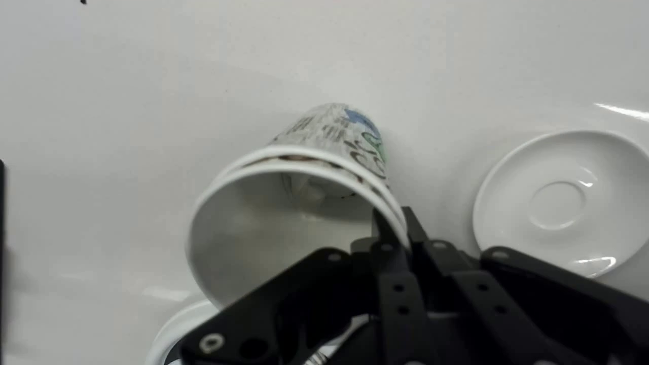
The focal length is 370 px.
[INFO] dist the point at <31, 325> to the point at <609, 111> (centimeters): 55.7
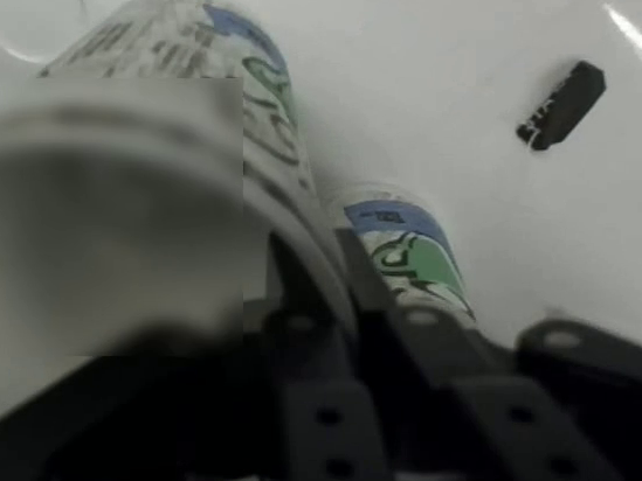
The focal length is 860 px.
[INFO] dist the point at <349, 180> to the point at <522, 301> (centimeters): 8.4
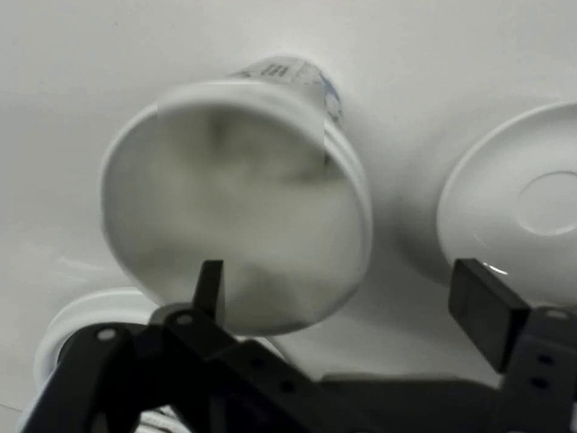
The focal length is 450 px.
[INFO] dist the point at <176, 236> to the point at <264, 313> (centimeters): 4.2
